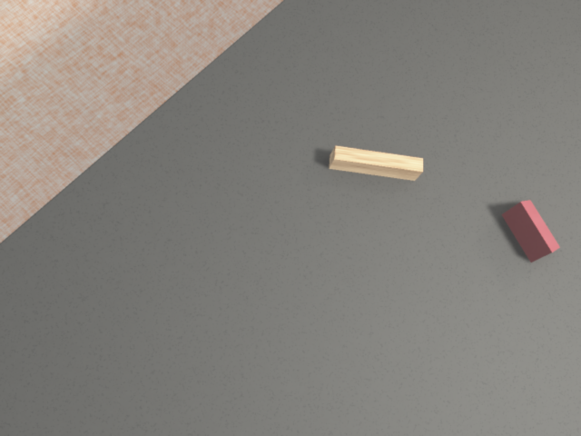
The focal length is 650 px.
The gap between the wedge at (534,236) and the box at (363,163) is 11 centimetres.
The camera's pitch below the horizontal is 70 deg.
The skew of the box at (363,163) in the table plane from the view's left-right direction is 5 deg.
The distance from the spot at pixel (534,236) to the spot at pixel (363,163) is 21 centimetres.
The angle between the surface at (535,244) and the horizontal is 90 deg.
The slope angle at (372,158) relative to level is 1 deg.
